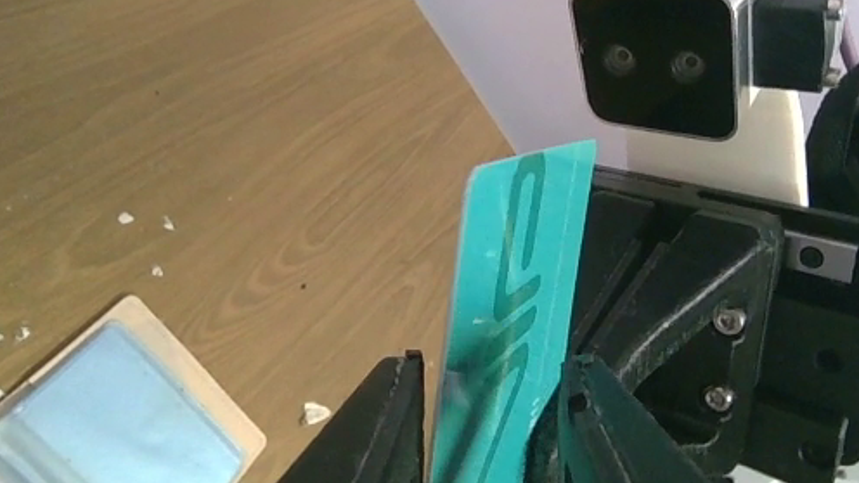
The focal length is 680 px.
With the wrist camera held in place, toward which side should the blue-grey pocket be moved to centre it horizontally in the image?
right

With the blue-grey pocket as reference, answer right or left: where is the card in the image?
right

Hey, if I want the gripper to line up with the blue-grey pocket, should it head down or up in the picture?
down

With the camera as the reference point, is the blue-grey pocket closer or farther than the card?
farther

